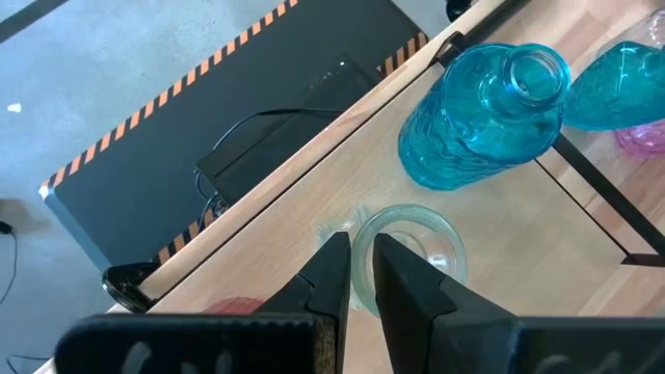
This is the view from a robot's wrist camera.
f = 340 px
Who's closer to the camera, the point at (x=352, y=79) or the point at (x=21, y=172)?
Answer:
point at (x=352, y=79)
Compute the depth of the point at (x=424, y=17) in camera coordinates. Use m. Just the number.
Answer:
1.34
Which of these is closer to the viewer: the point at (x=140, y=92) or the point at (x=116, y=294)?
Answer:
point at (x=116, y=294)
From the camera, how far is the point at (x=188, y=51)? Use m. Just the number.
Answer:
1.28
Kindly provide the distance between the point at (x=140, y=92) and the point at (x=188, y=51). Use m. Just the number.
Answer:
0.24
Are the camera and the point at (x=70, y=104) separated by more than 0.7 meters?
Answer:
yes
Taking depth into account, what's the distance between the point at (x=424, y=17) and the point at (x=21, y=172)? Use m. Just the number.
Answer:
1.60
